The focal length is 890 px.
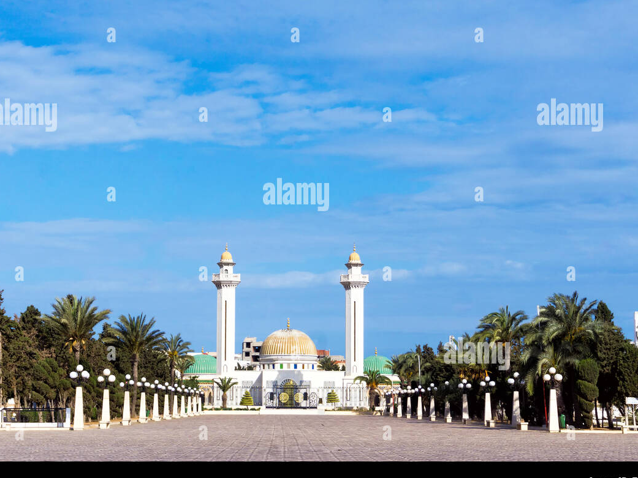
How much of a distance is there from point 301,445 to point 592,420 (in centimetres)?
2739

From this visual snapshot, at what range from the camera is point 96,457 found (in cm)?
2466

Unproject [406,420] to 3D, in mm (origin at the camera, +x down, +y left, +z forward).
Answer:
(15619, -7487, 77567)

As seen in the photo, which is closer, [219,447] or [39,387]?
[219,447]

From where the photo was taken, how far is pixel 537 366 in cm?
4813

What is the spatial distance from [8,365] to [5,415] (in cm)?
601

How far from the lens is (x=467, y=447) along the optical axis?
31.1 m

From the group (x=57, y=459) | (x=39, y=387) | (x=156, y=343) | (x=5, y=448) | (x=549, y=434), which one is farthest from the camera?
(x=156, y=343)

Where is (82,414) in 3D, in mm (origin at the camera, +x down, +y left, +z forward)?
(9038, 12159, 45836)

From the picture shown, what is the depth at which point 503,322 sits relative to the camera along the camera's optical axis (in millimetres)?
57739

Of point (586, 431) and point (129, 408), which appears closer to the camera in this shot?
point (586, 431)

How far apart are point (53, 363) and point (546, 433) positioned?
1233 inches

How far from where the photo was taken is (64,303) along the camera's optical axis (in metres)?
55.4

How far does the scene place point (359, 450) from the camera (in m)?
30.2

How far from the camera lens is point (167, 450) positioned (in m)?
28.4

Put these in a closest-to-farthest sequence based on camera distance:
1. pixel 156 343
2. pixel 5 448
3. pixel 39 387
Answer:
pixel 5 448
pixel 39 387
pixel 156 343

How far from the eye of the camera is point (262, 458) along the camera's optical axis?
81.1 ft

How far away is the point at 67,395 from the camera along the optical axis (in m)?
58.3

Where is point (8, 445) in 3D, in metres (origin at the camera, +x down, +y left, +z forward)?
(7.30, 10.96, 31.41)

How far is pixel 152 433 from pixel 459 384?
29158mm

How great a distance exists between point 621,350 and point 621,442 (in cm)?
1397

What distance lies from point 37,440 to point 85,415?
23186 mm
